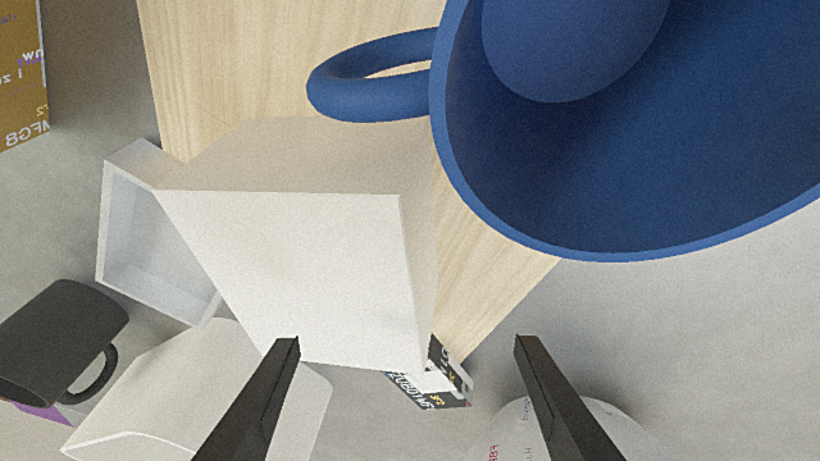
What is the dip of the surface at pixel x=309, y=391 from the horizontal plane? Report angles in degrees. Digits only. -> 90
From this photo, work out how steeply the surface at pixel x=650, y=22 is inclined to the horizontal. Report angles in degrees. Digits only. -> 0
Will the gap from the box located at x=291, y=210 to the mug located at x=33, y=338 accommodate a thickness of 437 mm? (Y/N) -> N
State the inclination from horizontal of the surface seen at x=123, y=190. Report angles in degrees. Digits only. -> 90
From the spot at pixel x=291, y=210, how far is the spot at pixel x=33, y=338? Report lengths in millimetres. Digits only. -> 318
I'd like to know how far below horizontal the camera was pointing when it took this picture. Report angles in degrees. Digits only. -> 49
